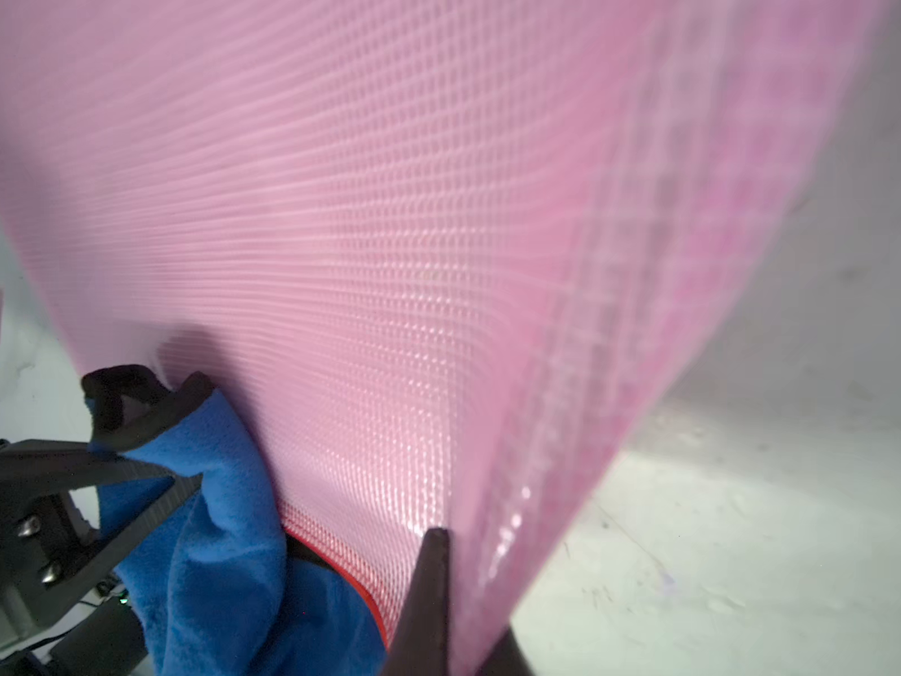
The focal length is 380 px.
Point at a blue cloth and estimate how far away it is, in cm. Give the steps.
Pixel: (239, 610)
Edges: (145, 635), (285, 539)
Size in the image = √((285 - 145)² + (635 - 539)²) = 170 px
Physical size ≈ 8.2 cm
Depth = focal length · physical size / size in the image = 380 · 8.2 / 170 = 18.3 cm
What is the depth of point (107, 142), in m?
0.124
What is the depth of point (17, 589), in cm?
15.7
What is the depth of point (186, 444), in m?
0.148
